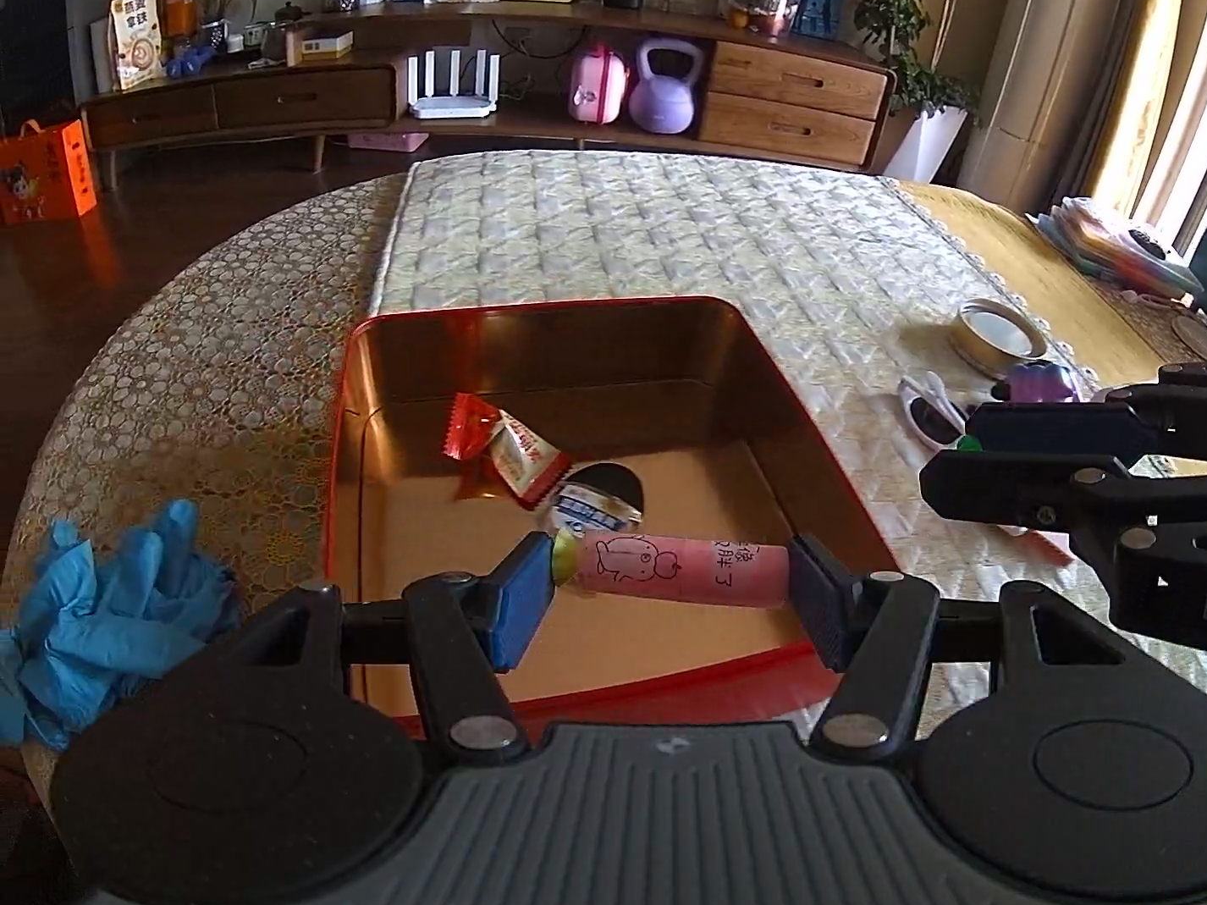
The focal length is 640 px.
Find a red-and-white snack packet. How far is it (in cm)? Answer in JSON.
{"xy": [524, 458], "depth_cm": 26.4}
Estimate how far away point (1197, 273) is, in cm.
60.7
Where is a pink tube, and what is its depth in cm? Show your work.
Pixel: (712, 572)
Edges: (669, 599), (674, 537)
Apparent size = √((674 − 669)² + (599 − 537)²) = 62 px
Real size ≈ 1.5 cm
Depth = focal length × real size / apparent size = 640 × 1.5 / 62 = 15.5 cm
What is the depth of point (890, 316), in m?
0.448
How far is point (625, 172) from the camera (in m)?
0.553
